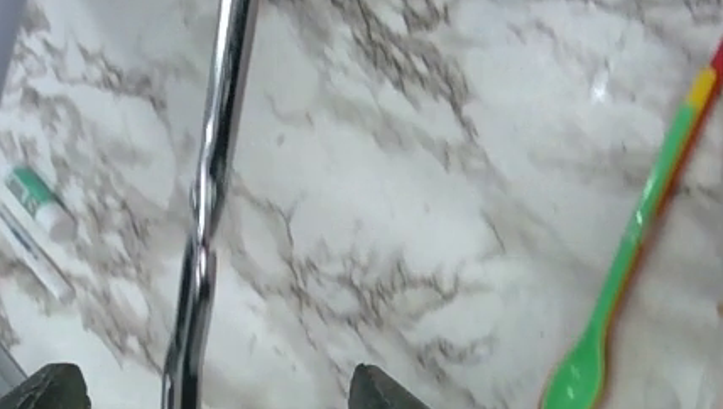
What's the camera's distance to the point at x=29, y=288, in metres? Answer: 0.493 metres.
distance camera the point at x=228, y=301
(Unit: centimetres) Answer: 38.1 centimetres.
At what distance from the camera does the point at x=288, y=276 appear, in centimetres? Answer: 35.9 centimetres.
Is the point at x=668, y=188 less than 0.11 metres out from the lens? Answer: No.
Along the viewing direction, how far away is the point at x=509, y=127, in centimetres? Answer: 30.4 centimetres.
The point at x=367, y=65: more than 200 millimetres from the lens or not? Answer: Yes.
